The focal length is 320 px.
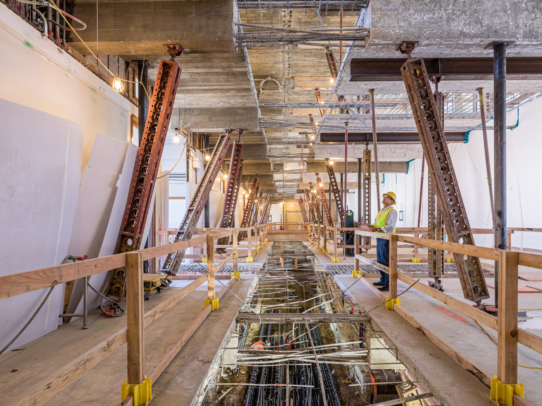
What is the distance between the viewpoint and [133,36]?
6.00 metres

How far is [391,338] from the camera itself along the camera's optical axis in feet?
13.9

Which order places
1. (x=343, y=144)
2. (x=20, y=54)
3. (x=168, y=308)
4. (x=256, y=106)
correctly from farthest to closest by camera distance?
(x=343, y=144), (x=256, y=106), (x=20, y=54), (x=168, y=308)

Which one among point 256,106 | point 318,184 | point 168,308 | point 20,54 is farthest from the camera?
point 318,184

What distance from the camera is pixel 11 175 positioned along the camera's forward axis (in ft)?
13.2

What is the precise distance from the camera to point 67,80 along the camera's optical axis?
5587mm

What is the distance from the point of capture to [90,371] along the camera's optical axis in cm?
345

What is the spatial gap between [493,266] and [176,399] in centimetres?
1007

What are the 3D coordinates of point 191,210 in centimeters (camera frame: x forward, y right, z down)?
(920, -227, 22)

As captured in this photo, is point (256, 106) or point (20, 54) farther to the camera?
point (256, 106)

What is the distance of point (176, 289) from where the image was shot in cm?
753

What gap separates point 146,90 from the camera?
7990 millimetres

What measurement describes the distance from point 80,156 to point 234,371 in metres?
4.58

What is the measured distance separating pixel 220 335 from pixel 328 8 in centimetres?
641

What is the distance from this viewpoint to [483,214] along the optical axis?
12386 mm

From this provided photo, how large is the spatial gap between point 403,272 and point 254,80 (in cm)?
747

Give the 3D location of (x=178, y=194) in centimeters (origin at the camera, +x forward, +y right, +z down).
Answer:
(1345, -388, -37)

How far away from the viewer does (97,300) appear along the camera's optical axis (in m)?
6.01

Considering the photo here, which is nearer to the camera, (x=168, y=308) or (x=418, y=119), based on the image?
(x=168, y=308)

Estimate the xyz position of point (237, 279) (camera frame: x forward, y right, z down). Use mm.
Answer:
(8665, -894, 2059)

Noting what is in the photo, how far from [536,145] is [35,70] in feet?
42.0

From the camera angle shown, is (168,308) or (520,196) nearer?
(168,308)

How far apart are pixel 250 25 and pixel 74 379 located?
5426 mm
